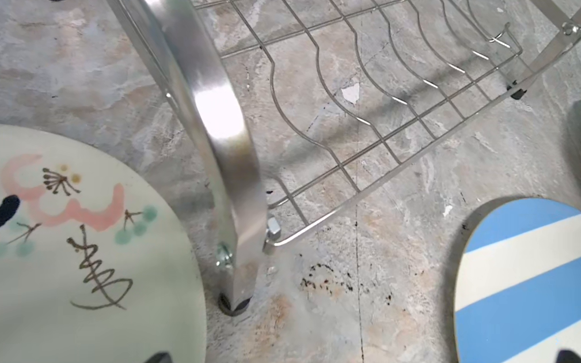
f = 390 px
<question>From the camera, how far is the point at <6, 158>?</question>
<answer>21.7 centimetres</answer>
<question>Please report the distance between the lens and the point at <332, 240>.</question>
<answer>24.6 centimetres</answer>
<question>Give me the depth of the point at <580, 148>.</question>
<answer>33.2 centimetres</answer>
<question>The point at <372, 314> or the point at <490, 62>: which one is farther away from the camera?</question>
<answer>The point at <490, 62></answer>
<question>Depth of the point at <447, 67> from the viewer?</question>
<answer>33.7 centimetres</answer>
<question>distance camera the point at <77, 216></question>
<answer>21.7 centimetres</answer>
